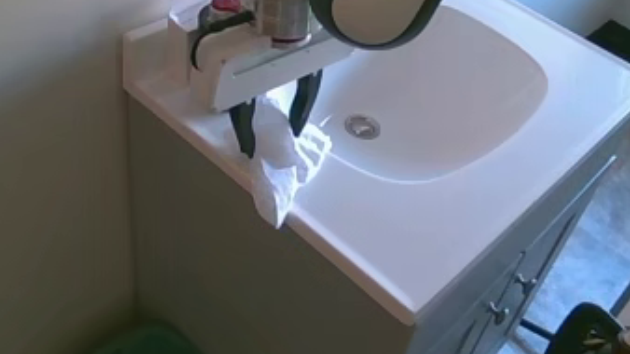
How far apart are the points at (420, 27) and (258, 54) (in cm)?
19.7
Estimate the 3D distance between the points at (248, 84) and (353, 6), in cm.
20.1
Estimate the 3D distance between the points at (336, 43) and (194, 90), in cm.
16.5
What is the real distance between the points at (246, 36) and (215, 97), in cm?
6.8
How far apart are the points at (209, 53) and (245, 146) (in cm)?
14.9
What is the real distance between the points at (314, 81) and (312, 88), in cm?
1.0
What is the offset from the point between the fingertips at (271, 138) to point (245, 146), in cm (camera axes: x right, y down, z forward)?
-2.7, 0.8, -4.1
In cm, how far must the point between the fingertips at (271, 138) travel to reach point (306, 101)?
6.2
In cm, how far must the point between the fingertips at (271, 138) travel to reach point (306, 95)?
6.9
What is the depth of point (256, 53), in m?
0.72
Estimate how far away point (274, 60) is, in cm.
74.8
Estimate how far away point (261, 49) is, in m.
0.72
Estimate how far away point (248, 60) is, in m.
0.73
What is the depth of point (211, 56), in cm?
69.7
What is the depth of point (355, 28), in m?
0.58
